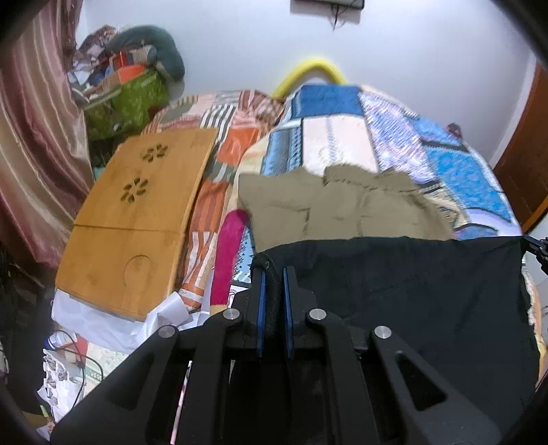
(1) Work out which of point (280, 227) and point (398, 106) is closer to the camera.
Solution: Point (280, 227).
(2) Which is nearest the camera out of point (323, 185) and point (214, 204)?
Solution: Point (323, 185).
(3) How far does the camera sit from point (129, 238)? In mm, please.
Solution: 332 millimetres.
